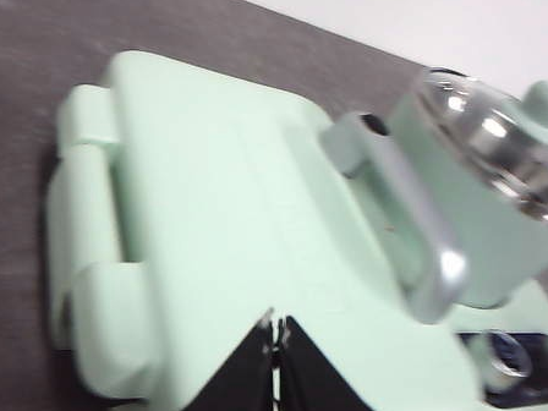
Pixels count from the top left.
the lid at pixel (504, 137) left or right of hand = Right.
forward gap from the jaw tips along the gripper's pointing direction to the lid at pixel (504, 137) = 236 millimetres.
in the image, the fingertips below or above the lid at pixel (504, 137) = Below.
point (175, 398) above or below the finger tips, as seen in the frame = Below.
